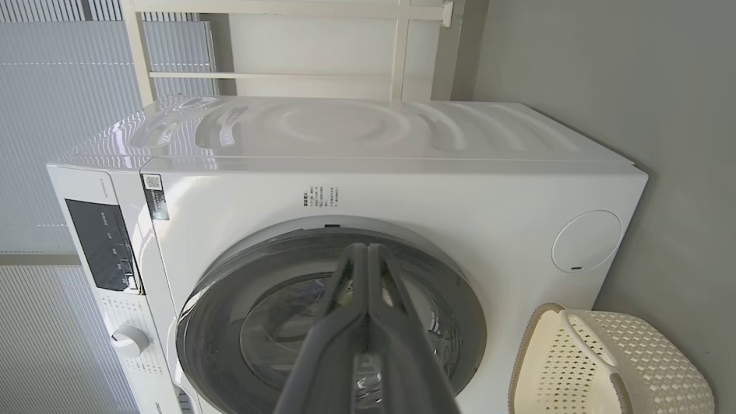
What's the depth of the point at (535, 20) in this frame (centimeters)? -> Close to 83.0 cm.
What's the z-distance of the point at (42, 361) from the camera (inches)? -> 61.1 in from the camera.
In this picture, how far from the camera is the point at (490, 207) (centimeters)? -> The camera is 50.2 cm from the point at (490, 207).
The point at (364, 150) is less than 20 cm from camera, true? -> No
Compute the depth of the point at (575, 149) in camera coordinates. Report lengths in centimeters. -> Depth: 56.6 cm.
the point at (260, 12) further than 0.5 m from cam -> Yes
